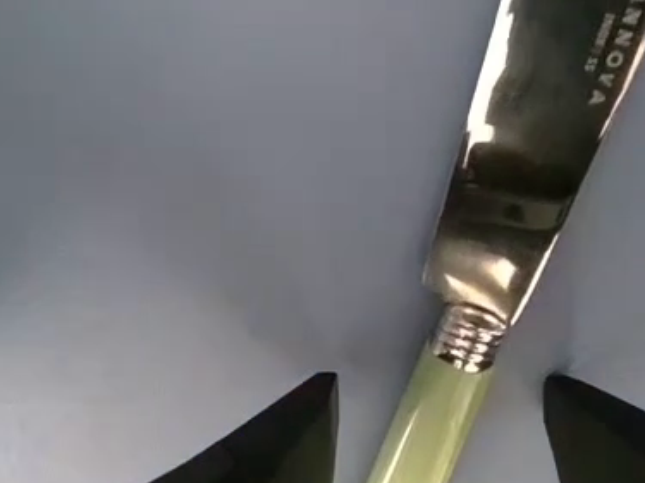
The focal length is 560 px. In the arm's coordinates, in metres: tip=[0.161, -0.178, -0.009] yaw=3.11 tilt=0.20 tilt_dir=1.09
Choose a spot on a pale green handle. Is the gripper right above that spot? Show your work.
Pale green handle: at (441, 403)
Where the gripper would land: (442, 394)
Error right in the picture ≈ 0.000 m
Error up in the picture ≈ 0.000 m
Picture right, in the arm's axes = (cos(yaw), sin(yaw)) = (cos(3.11), sin(3.11)) = (-1.000, 0.032)
Picture up, in the arm's axes = (-sin(yaw), cos(yaw)) = (-0.032, -1.000)
Move = error right × picture right + error up × picture up = 0.000 × (-1.000, 0.032) + 0.000 × (-0.032, -1.000) = (0.000, 0.000) m
Goal = tip + move = (0.161, -0.178) + (0.000, 0.000) = (0.161, -0.178) m
Distance to move = √(0.000² + 0.000²) = 0.000 m
Lined up (within 0.02 m)? 0.000 < 0.02, so yes
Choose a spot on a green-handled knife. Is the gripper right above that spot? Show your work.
Green-handled knife: at (575, 26)
Where the gripper would land: (442, 394)
Error right in the picture ≈ 0.015 m
Error up in the picture ≈ 0.066 m
Picture right, in the arm's axes = (cos(yaw), sin(yaw)) = (cos(3.11), sin(3.11)) = (-1.000, 0.032)
Picture up, in the arm's axes = (-sin(yaw), cos(yaw)) = (-0.032, -1.000)
Move = error right × picture right + error up × picture up = 0.015 × (-1.000, 0.032) + 0.066 × (-0.032, -1.000) = (-0.017, -0.066) m
Goal = tip + move = (0.161, -0.178) + (-0.017, -0.066) = (0.144, -0.244) m
Distance to move = √((-0.017)² + (-0.066)²) = 0.068 m
Lined up (within 0.02 m)? 0.068 ≥ 0.02, so no
